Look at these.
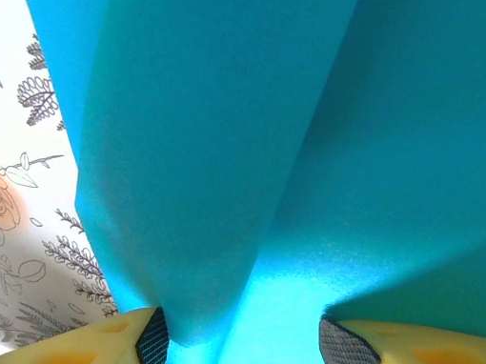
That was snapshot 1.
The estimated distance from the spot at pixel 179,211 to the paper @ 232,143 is 2.2 cm.
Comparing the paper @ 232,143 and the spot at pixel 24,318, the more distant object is the spot at pixel 24,318.
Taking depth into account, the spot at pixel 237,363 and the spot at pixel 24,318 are 10.2 cm apart.
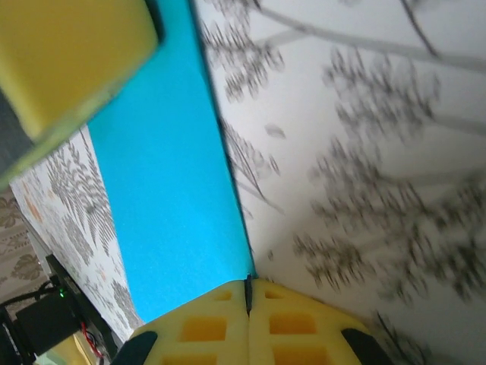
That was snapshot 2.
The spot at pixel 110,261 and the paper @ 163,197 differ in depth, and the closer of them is the paper @ 163,197.
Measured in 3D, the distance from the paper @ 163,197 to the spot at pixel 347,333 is 7.8 cm.
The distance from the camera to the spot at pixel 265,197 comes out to 7.6 cm.
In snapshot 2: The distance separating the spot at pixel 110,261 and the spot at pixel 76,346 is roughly 67.0 cm.
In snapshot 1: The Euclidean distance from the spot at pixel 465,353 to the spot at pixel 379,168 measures 3.8 cm.
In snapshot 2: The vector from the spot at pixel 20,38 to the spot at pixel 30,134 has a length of 1.8 cm.
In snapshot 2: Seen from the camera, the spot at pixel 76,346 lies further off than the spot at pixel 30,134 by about 64.2 cm.
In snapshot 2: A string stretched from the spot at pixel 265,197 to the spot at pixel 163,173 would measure 4.6 cm.
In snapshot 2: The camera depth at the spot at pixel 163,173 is 10.5 cm.
